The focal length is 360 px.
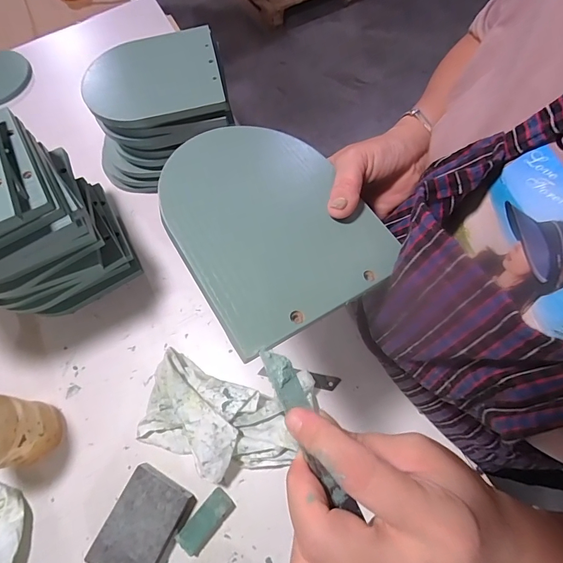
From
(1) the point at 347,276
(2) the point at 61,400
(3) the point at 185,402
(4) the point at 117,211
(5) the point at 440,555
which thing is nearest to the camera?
(5) the point at 440,555

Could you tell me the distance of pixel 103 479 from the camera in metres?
0.429

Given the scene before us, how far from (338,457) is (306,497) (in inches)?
0.91

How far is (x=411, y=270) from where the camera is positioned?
23.5 centimetres

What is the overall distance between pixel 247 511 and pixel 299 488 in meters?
0.293

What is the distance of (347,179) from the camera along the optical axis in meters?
0.271

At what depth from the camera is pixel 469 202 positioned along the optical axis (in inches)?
10.06

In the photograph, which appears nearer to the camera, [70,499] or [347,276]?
[347,276]

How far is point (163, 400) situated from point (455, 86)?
17.32 inches

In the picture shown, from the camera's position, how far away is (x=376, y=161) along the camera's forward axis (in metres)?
0.284

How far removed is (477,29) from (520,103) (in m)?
0.196

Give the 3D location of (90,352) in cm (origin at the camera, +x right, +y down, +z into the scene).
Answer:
(-26.0, 9.5, 48.5)

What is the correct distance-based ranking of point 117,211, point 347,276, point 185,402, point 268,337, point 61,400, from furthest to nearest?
1. point 117,211
2. point 61,400
3. point 185,402
4. point 347,276
5. point 268,337

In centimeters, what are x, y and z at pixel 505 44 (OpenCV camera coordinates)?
(16.0, -17.0, 25.9)

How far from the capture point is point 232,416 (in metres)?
0.399

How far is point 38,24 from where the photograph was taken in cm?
85.3

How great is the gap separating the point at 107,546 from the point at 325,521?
0.347m

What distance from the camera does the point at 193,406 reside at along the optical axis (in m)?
0.399

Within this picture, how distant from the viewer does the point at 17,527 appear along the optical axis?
0.396m

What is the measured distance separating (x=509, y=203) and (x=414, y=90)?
2071 millimetres

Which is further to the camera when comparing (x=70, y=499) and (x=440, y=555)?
(x=70, y=499)

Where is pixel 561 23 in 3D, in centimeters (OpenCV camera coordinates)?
(16.3, -15.1, 21.2)
